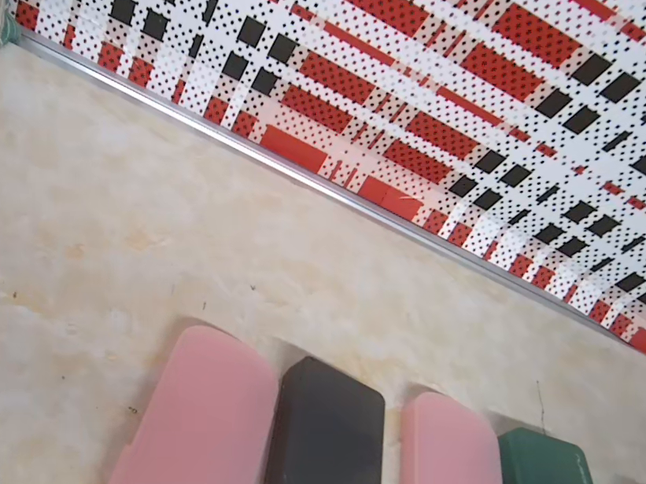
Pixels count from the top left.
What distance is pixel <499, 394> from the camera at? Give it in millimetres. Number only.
485
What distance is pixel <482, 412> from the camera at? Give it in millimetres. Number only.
460
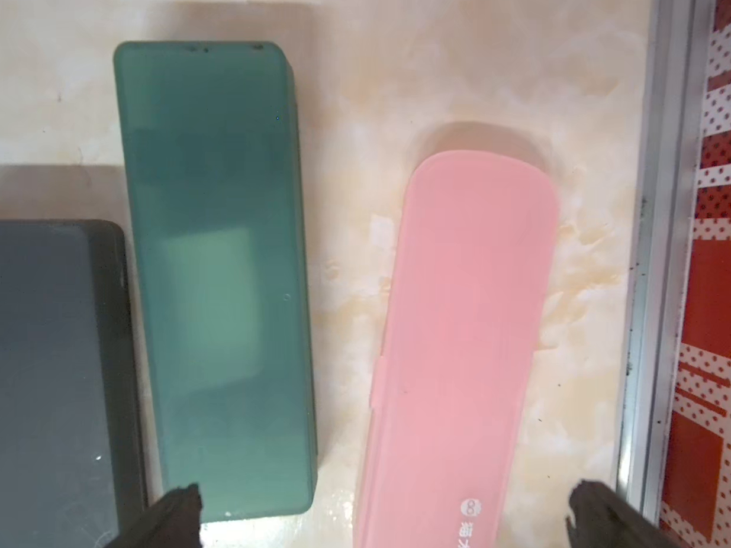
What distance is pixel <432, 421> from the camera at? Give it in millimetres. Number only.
211
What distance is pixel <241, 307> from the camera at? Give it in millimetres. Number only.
178
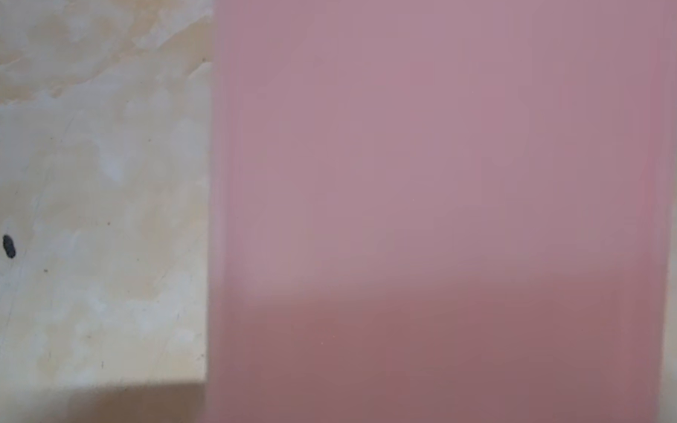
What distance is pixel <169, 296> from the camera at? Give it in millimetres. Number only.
286
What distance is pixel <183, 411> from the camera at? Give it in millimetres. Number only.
275
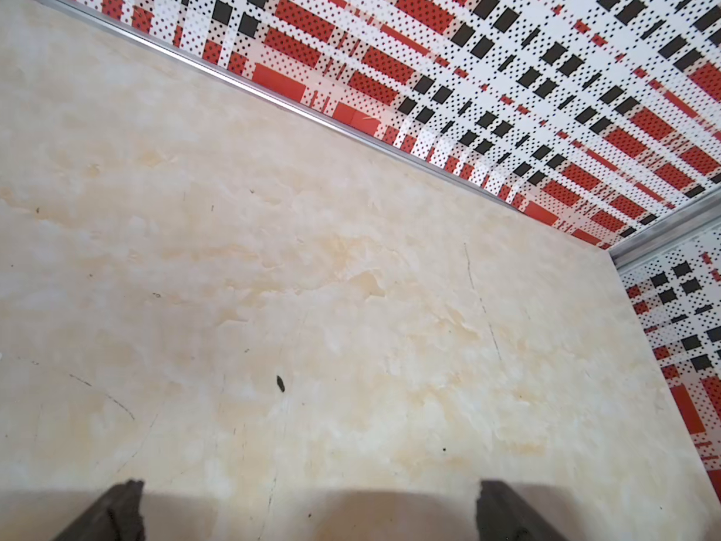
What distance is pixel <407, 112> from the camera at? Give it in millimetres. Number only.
558
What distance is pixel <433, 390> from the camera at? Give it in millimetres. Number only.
376
